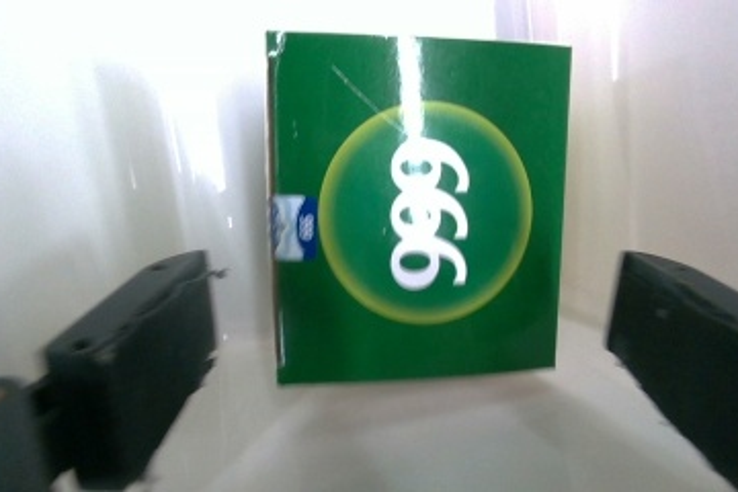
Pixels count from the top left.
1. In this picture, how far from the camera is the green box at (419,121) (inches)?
4.5 inches
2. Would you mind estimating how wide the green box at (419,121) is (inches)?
3.1 inches
